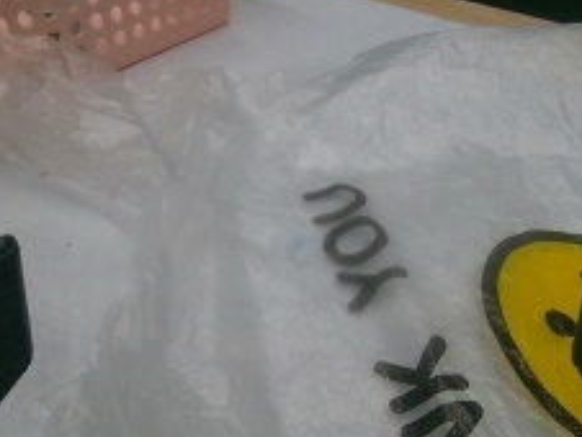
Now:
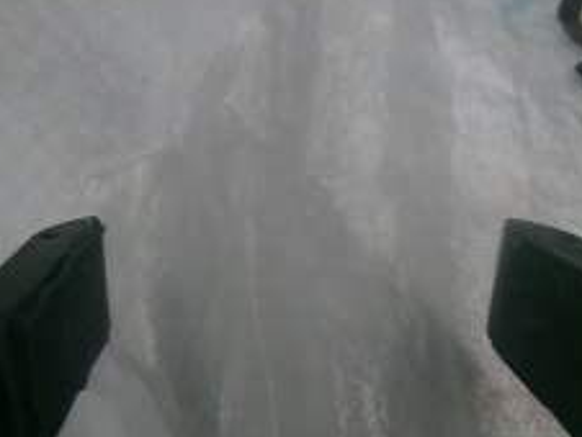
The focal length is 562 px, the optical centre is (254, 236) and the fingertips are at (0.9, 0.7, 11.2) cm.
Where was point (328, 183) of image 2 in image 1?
[182, 369]
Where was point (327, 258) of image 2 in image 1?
[185, 412]
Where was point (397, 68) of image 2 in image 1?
[222, 296]
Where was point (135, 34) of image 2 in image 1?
[58, 305]
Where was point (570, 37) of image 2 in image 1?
[330, 259]
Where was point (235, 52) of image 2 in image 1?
[119, 304]
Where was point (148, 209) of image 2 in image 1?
[78, 414]
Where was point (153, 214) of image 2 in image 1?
[81, 416]
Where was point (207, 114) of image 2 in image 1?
[105, 345]
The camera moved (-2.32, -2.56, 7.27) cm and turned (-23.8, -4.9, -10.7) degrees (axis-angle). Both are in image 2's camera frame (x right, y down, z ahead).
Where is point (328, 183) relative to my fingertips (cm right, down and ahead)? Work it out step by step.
Same point in image 1: (182, 369)
Lens distortion: small
Without the rotation = (182, 369) rotated by (23.8, 4.9, 10.7) degrees = (230, 122)
Parallax in x = 230 - 328 = -98 px
Pixels from centre = 230 - 254 = -24 px
Depth = (focal length * move right - pixels from centre * move ahead) / parallax = (562 * (-2.32) - (-24) * 7.27) / (-98) = (-1303.84 - (-174.48)) / (-98) = -1129.36 / (-98) = 11.5 cm
Right of the camera = (x - centre x) * depth / focal length = (328 - 254) * 11.5 / 562 = 1.5 cm
Down from the camera = (y - centre y) * depth / focal length = (183 - 236) * 11.5 / 562 = -1.1 cm
Offset = (right, down, depth) - fingertips = (1.5, -1.1, 11.5) - (0.9, 0.7, 11.2) = (0.6, -1.8, 0.3) cm
Would closing now pinch that exact spot? maybe
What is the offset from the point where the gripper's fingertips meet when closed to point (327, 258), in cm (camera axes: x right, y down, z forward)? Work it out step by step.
Same point in image 1: (185, 412)
Lens distortion: small
Without the rotation = (185, 412) rotated by (23.8, 4.9, 10.7) degrees = (227, 163)
Parallax in x = 227 - 327 = -100 px
Pixels from centre = 227 - 254 = -27 px
Depth = (focal length * move right - pixels from centre * move ahead) / parallax = (562 * (-2.32) - (-27) * 7.27) / (-100) = (-1303.84 - (-196.29)) / (-100) = -1107.55 / (-100) = 11.1 cm
Right of the camera = (x - centre x) * depth / focal length = (327 - 254) * 11.1 / 562 = 1.4 cm
Down from the camera = (y - centre y) * depth / focal length = (258 - 236) * 11.1 / 562 = 0.4 cm
Offset = (right, down, depth) - fingertips = (1.4, 0.4, 11.1) - (0.9, 0.7, 11.2) = (0.5, -0.3, -0.1) cm
Would closing now pinch that exact spot? yes
